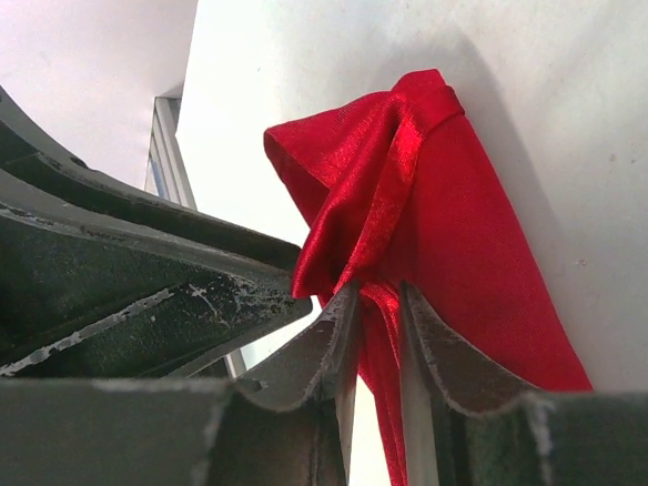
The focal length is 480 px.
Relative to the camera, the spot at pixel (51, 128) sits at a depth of 19.5 inches.
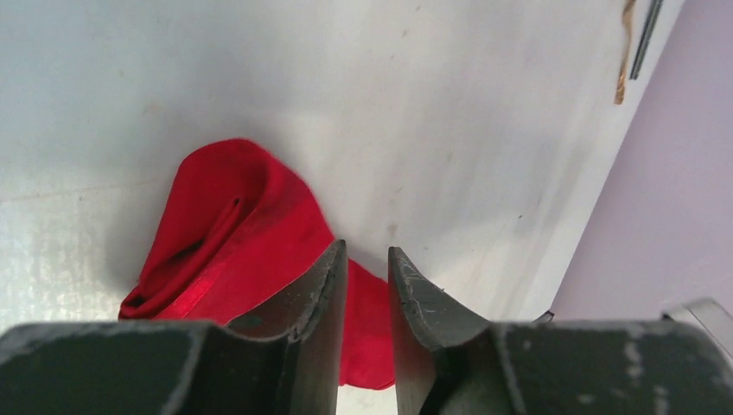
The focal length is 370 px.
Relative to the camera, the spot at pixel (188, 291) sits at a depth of 6.1 inches.
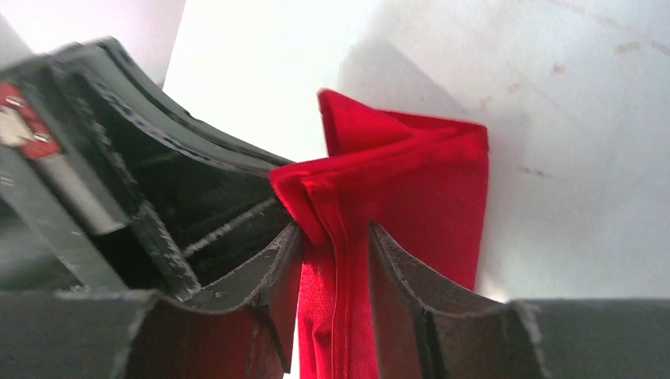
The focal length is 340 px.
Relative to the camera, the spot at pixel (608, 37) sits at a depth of 4.4 inches.
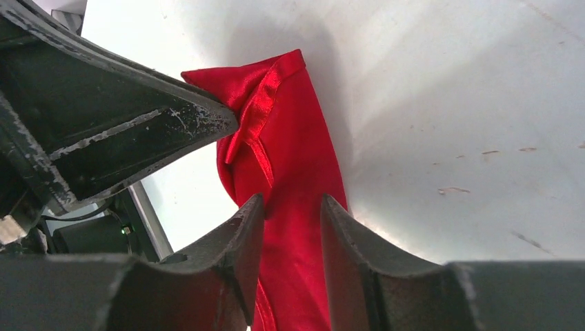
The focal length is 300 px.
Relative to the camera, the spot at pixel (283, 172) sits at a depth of 6.1 inches.
